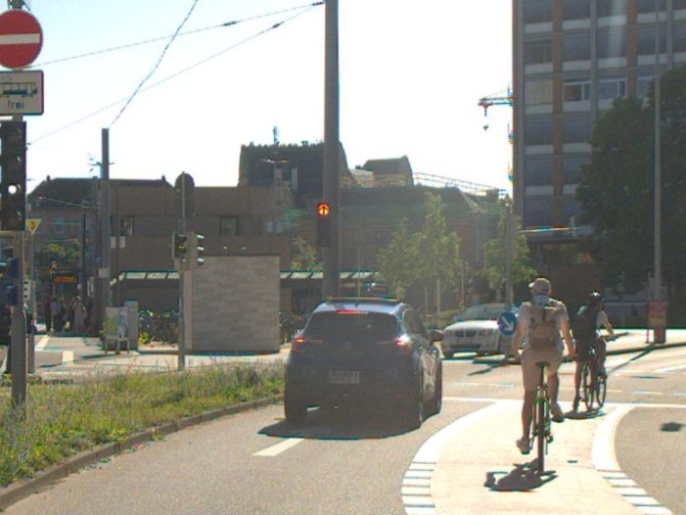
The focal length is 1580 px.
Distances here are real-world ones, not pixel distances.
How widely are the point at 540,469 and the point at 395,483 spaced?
2101 millimetres

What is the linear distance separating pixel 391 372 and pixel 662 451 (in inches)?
154

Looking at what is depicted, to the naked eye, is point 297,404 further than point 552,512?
Yes

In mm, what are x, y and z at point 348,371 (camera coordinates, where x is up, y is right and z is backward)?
(-1409, 74, -20497)

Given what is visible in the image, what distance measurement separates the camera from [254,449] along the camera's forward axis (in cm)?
1693

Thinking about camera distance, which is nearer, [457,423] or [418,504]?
[418,504]

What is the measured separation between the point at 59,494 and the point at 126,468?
2200 millimetres

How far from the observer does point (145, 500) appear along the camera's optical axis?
1224cm

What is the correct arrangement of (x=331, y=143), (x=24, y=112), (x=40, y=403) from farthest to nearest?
(x=331, y=143) → (x=40, y=403) → (x=24, y=112)

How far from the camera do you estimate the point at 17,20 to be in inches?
638

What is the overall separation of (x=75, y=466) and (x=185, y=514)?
262 centimetres

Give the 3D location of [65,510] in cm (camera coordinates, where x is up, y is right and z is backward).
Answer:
(-180, -207, -1162)

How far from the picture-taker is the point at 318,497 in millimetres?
12863

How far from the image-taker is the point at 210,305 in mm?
48043

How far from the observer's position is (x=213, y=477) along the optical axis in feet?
46.3

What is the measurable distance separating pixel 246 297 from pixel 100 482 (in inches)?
1372

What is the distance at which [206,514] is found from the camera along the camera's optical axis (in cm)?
1171

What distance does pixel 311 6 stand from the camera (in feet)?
99.4

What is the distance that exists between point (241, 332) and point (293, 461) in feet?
107

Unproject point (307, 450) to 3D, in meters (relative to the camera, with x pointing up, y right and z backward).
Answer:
(-1.97, -0.38, -16.93)

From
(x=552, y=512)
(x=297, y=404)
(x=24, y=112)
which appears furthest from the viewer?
(x=297, y=404)

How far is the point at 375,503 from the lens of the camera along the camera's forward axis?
12.6m

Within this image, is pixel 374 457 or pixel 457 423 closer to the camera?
pixel 374 457
